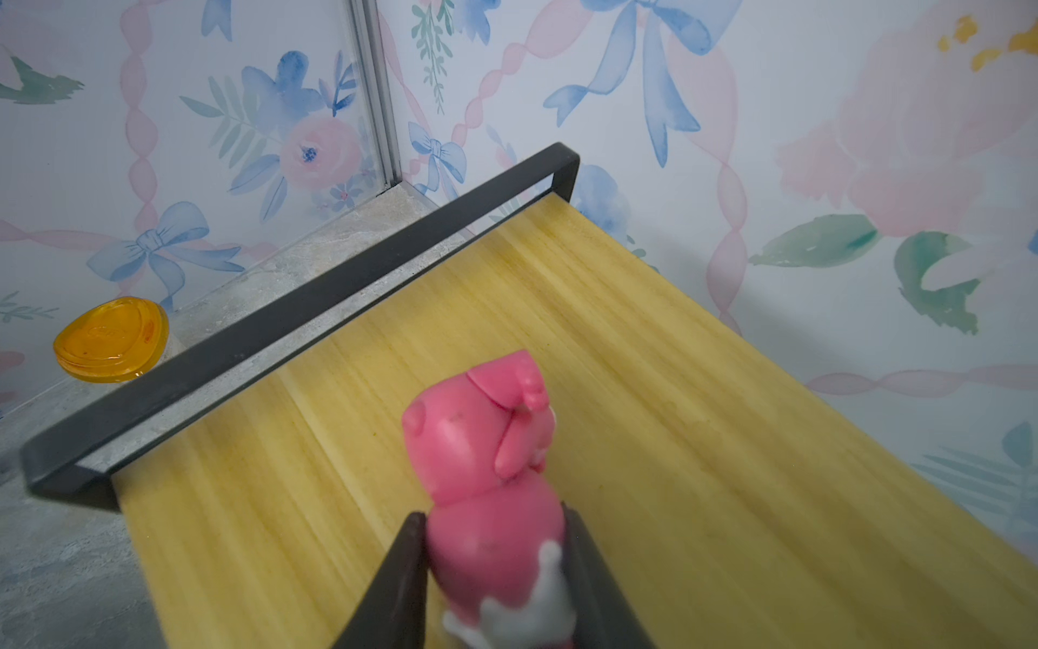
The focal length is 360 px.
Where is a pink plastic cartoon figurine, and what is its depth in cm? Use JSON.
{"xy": [481, 420], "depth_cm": 8.5}
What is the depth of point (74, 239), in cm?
44.2
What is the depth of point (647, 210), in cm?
41.3
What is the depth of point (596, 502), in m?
0.113
